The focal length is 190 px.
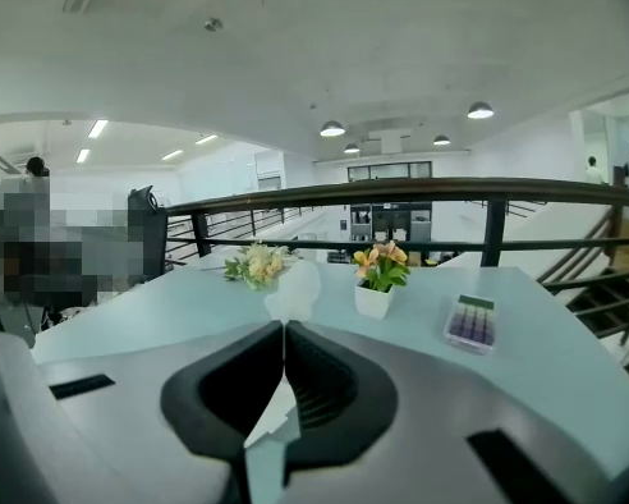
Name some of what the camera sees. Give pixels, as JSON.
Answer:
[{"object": "wipe", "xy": [292, 288]}]

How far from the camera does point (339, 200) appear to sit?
67.9 centimetres

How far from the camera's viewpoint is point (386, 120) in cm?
483.7

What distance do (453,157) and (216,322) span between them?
24.316 ft

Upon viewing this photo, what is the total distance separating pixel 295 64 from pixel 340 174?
435.7 cm

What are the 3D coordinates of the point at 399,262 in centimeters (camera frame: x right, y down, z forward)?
(15.1, 2.1, 33.5)

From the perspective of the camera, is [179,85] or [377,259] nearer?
[377,259]

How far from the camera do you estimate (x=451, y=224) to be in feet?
19.23

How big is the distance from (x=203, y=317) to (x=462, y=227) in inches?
283.30

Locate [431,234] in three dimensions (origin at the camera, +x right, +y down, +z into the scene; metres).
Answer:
(4.323, -0.554, 6.674)

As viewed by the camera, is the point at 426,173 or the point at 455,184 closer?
the point at 455,184

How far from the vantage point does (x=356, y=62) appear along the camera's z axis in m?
2.55

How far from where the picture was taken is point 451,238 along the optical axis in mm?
5842

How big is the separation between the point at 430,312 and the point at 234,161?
5.94m

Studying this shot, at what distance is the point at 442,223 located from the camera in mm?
6226

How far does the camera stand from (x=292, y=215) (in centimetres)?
560.0

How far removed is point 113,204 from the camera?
3.42 m

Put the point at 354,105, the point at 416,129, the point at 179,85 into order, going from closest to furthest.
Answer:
the point at 179,85 < the point at 354,105 < the point at 416,129
